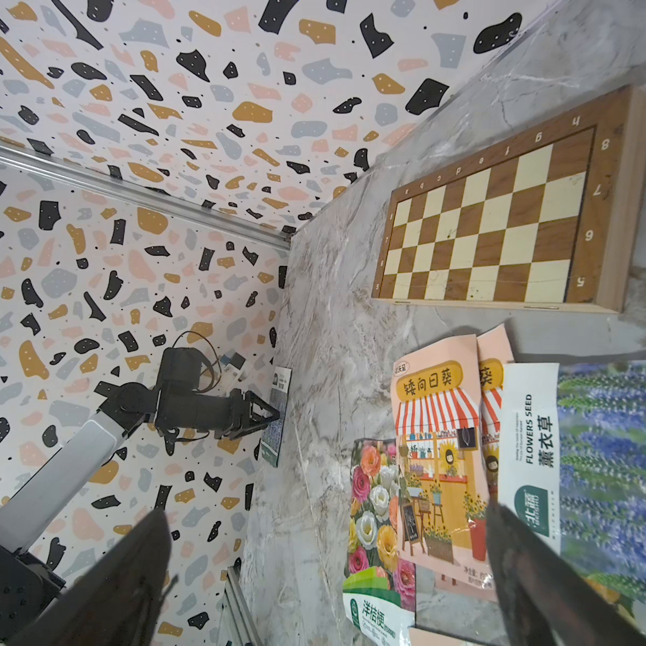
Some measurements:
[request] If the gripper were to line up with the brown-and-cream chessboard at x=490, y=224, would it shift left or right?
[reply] Right
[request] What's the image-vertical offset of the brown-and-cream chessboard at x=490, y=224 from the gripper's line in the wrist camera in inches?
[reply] 1.0 inches up
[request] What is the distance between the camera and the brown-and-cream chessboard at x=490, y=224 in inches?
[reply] 10.9 inches
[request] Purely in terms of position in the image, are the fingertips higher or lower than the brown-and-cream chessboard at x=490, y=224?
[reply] Lower
